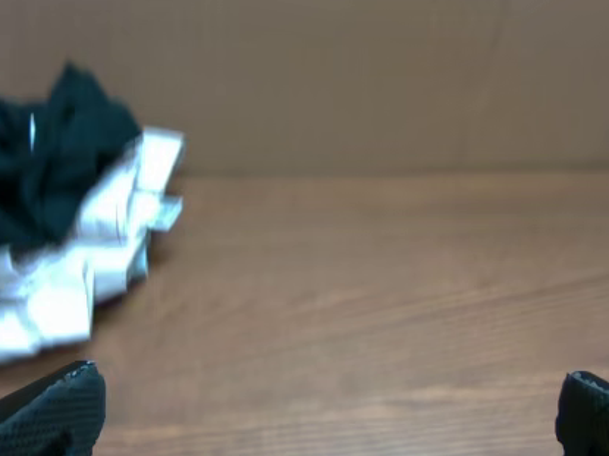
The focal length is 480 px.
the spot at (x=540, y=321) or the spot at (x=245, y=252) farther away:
The spot at (x=245, y=252).
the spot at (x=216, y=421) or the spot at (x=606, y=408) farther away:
The spot at (x=216, y=421).
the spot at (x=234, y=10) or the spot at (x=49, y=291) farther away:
The spot at (x=234, y=10).
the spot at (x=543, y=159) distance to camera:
0.72 metres.
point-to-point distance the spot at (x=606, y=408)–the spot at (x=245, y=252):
0.44 metres.
